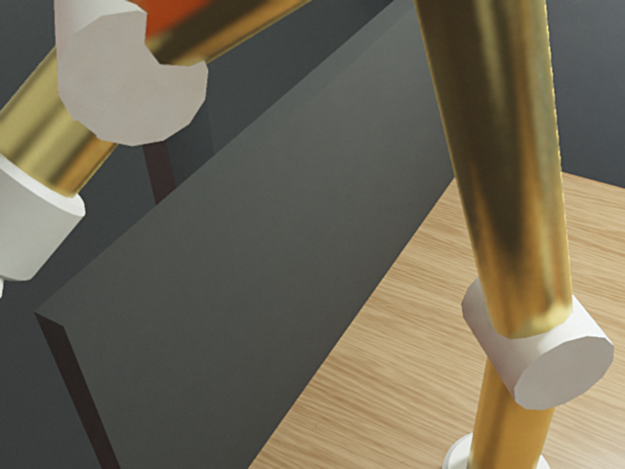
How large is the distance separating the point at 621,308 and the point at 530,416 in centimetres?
31.0

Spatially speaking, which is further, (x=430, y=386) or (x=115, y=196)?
(x=115, y=196)

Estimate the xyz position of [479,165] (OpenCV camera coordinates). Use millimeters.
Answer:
(72, -30, 309)

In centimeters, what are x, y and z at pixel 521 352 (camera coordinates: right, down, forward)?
(11.6, 6.5, 39.3)

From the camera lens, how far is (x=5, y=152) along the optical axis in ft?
0.997

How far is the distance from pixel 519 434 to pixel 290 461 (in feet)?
0.683

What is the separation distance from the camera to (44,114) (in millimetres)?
303

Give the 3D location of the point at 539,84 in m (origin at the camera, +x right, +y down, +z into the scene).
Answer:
(0.090, -0.059, 0.282)

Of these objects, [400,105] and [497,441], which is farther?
[400,105]

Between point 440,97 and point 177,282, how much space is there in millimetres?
192

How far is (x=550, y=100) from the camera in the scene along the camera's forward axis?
0.964ft

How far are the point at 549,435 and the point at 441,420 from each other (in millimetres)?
89

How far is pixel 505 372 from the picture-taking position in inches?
15.92

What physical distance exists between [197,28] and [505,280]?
0.641 feet

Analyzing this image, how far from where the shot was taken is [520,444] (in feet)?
1.525

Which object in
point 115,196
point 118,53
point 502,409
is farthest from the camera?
point 115,196

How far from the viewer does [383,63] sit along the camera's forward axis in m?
0.572

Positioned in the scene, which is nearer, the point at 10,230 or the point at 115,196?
the point at 10,230

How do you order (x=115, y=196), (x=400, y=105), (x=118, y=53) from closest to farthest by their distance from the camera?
(x=118, y=53), (x=400, y=105), (x=115, y=196)

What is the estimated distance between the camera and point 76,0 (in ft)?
1.001

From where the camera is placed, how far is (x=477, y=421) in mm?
489

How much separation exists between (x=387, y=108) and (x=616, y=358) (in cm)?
31.2

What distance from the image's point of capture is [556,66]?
102.3 cm
